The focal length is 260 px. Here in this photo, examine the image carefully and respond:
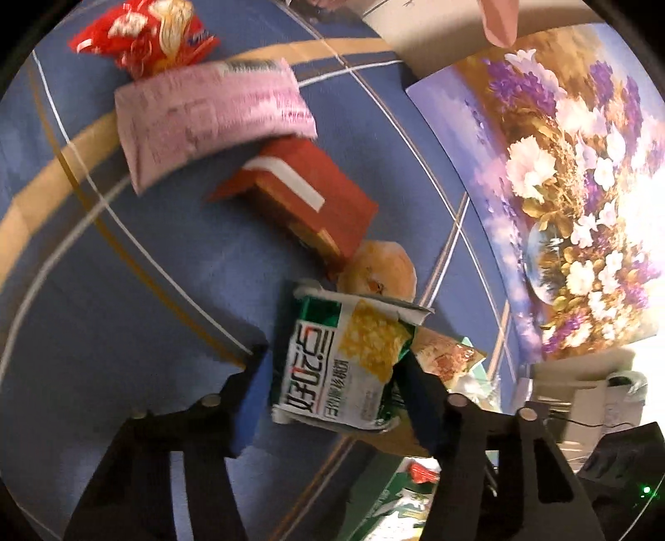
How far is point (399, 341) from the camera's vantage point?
105mm

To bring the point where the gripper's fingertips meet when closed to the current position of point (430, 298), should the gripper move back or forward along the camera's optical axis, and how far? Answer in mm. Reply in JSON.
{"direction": "forward", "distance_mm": 75}

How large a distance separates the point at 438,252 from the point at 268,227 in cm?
16.1

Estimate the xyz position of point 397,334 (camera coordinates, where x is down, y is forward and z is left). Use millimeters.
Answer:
(21, 106, -28)

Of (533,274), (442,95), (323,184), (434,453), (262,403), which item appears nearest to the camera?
(434,453)

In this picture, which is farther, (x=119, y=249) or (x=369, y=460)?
(x=369, y=460)

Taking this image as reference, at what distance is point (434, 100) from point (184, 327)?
1.029ft

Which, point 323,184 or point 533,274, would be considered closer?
point 323,184

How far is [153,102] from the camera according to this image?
63 mm

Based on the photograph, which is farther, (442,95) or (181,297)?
(442,95)

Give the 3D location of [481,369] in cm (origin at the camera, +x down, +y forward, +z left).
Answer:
(8.3, 21.3, -14.8)

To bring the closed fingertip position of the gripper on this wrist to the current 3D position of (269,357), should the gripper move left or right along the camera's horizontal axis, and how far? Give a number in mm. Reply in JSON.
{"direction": "left", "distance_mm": 28}

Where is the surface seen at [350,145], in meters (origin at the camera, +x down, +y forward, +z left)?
(-0.101, 0.164, -0.013)

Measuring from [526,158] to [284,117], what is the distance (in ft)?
0.919

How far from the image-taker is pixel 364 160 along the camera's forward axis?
17.1 centimetres

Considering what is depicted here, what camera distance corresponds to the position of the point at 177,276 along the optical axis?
0.322ft

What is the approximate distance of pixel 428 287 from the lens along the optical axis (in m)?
0.205

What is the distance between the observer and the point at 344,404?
0.338 feet

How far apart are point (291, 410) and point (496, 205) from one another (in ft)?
1.071

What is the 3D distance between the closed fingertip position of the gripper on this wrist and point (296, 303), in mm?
31

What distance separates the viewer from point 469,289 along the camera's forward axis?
258mm

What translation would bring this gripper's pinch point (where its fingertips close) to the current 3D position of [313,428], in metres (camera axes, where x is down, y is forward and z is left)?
(0.049, 0.003, 0.011)

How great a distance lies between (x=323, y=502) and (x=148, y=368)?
0.474ft

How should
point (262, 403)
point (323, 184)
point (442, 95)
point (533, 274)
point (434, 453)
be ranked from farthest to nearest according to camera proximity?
point (533, 274) → point (442, 95) → point (323, 184) → point (262, 403) → point (434, 453)

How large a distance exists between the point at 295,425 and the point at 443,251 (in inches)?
7.72

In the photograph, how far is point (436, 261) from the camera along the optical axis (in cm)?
21.6

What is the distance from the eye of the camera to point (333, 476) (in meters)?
0.138
